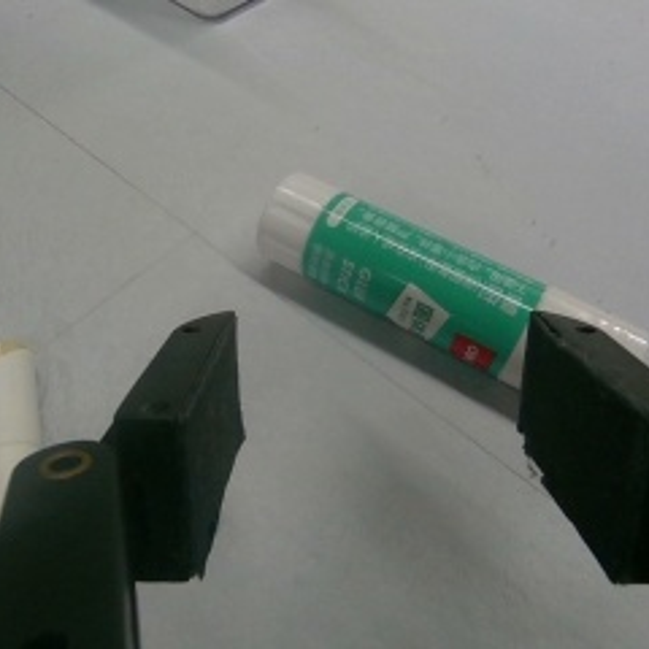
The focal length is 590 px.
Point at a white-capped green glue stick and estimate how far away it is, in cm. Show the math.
Position in the image: (415, 277)
Edges: (425, 340), (470, 250)
Apparent span = sqrt((470 - 425)**2 + (340 - 250)**2) = 101 px
True span ~ 2.4 cm
Depth = focal length * true span / apparent span = 590 * 2.4 / 101 = 14.0 cm
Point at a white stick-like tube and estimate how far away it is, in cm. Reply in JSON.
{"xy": [9, 436], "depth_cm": 12.6}
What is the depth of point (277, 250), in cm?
15.5
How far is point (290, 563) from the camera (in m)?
0.13
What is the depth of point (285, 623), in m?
0.12
